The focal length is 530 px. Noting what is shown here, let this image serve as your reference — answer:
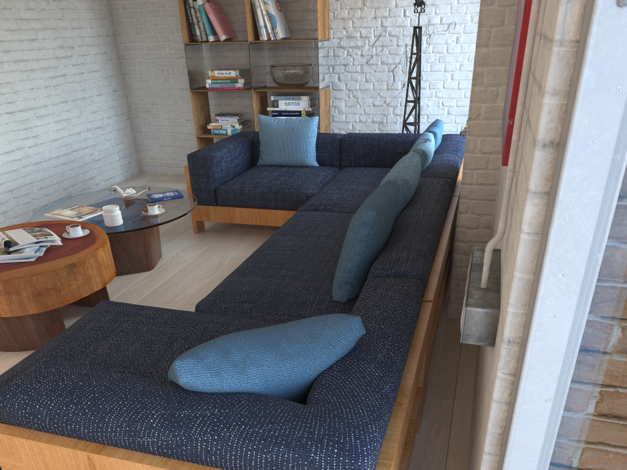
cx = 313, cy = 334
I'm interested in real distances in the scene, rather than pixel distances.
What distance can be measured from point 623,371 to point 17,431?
142 cm

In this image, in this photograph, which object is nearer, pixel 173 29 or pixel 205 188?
pixel 205 188

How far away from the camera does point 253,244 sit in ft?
13.4

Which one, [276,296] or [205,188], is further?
[205,188]

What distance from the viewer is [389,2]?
4.71 m

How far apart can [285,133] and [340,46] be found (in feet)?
4.29

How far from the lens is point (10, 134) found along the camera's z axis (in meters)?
4.48

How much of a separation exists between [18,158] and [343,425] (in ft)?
15.0

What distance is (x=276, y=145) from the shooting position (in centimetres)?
444

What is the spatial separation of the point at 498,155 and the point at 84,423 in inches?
84.4

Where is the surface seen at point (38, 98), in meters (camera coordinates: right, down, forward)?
(-2.43, -2.08, 4.71)

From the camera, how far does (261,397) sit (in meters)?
1.35

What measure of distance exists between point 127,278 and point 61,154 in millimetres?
2263

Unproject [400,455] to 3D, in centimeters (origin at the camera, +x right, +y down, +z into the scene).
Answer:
(23, 33, 143)

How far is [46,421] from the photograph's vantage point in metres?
1.37

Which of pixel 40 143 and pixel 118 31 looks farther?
pixel 118 31

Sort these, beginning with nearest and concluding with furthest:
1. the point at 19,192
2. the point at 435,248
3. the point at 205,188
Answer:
the point at 435,248
the point at 205,188
the point at 19,192

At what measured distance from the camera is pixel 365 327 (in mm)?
1627

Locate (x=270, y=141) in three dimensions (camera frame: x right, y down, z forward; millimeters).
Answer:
(-354, -1610, 4442)

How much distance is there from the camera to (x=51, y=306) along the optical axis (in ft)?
8.77

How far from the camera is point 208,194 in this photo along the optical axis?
163 inches

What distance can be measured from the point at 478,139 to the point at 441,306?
0.83 meters

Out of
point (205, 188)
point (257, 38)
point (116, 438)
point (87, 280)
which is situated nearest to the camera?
point (116, 438)
